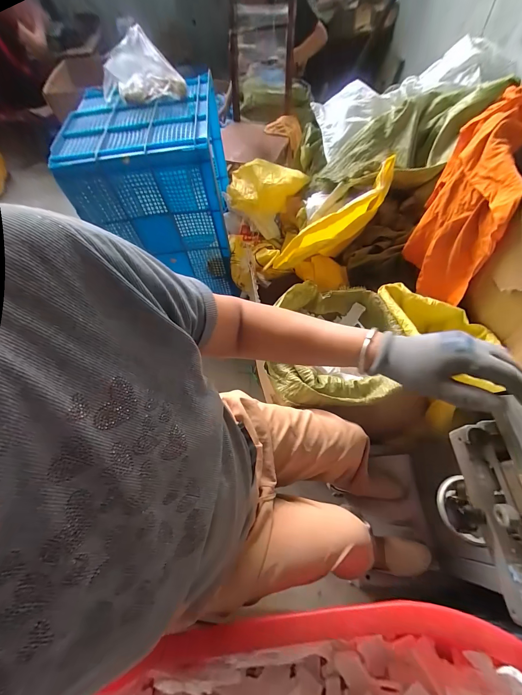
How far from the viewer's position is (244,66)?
1.567 m

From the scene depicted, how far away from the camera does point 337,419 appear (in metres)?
0.640

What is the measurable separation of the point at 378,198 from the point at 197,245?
0.672 meters

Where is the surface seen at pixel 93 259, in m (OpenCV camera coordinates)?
(-0.124, -0.066, 0.209)

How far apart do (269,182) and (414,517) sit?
1306 millimetres

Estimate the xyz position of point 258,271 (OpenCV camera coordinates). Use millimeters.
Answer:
(-10, -304, 1124)

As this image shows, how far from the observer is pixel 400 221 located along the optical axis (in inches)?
40.15

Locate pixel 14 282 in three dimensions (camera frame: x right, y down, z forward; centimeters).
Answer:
(-15.5, -4.1, 17.6)

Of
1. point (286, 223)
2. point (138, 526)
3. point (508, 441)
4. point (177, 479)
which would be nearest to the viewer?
point (138, 526)

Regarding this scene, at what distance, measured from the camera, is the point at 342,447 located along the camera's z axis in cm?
61.1

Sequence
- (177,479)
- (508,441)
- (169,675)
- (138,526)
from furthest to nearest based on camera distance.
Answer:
(169,675), (508,441), (177,479), (138,526)

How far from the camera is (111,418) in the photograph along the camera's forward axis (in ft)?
0.690

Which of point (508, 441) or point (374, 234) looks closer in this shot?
point (508, 441)

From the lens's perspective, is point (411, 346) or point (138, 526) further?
point (411, 346)

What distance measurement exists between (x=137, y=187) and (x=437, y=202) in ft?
2.996

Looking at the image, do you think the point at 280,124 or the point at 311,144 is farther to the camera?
the point at 280,124

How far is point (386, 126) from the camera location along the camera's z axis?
1063 mm

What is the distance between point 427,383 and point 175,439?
26.2 centimetres

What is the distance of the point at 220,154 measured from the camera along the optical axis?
1.234 m

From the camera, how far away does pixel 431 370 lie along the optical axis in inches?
11.52

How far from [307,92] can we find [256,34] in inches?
16.41

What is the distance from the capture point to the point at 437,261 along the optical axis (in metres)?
0.852

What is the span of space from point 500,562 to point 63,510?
427 mm
